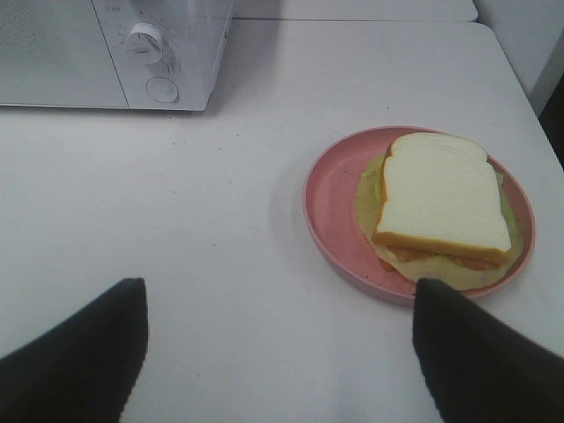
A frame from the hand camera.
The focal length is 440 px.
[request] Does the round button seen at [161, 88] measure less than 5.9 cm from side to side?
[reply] yes
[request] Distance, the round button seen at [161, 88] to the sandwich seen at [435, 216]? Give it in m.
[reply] 0.328
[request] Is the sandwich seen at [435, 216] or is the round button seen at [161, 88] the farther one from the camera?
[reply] round button
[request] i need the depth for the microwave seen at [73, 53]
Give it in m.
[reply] 0.477
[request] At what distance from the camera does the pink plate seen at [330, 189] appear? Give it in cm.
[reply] 45.7
